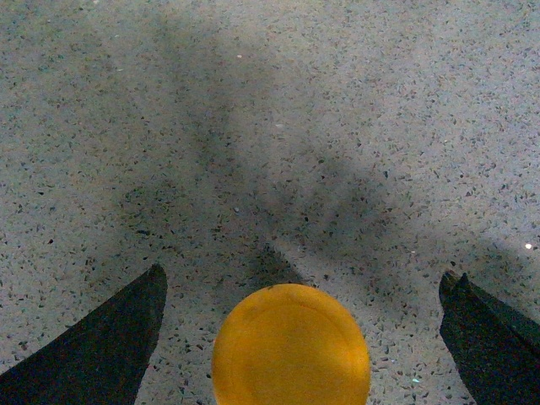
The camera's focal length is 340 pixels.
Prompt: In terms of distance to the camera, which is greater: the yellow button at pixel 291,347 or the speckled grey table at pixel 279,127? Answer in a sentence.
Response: Between the yellow button at pixel 291,347 and the speckled grey table at pixel 279,127, the more distant from the lens is the speckled grey table.

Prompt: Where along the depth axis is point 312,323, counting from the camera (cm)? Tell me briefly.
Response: Along the camera's viewing axis, point 312,323 is 8.4 cm out.

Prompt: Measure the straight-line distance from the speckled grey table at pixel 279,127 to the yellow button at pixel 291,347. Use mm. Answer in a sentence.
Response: A straight line from the speckled grey table at pixel 279,127 to the yellow button at pixel 291,347 would be 131 mm long.

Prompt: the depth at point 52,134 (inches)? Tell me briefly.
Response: The camera is separated from point 52,134 by 7.3 in.

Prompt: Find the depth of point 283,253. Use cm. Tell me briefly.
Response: Point 283,253 has a depth from the camera of 15.8 cm.

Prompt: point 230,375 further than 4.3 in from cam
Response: No.

